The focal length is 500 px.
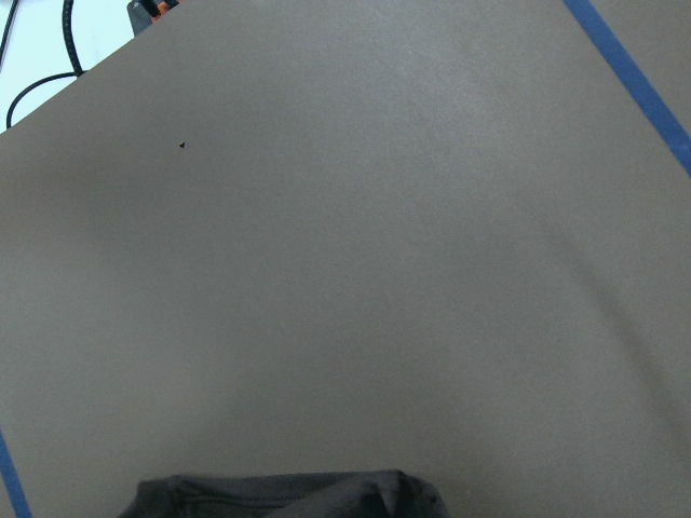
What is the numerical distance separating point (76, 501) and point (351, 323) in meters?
0.188

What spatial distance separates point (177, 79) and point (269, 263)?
12.7 cm

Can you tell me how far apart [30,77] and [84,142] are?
0.200 m

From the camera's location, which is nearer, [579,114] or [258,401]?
[579,114]

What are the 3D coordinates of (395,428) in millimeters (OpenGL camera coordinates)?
(24, -84, -244)

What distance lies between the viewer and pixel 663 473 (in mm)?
216

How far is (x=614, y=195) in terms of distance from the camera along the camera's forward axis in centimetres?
23.2

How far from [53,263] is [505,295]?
0.262 metres

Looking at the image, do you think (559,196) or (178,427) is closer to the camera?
(559,196)

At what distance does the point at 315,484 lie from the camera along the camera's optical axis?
9.76 inches

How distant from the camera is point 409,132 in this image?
259 millimetres

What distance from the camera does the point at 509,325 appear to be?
237mm

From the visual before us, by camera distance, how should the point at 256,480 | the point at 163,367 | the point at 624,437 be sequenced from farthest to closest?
the point at 163,367, the point at 256,480, the point at 624,437

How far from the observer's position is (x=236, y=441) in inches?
10.30

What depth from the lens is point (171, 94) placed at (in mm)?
296

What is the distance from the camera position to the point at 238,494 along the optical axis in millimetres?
257

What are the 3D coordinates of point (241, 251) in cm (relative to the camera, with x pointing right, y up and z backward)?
(-5.8, 0.3, -27.4)

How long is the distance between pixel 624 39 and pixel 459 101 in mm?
82

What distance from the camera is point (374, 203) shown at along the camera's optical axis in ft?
0.852

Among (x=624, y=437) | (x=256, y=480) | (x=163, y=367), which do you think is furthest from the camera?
(x=163, y=367)

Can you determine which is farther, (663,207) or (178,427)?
(178,427)

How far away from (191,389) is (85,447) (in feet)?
0.243

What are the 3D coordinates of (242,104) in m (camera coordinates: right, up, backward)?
(-0.059, 0.087, -0.284)
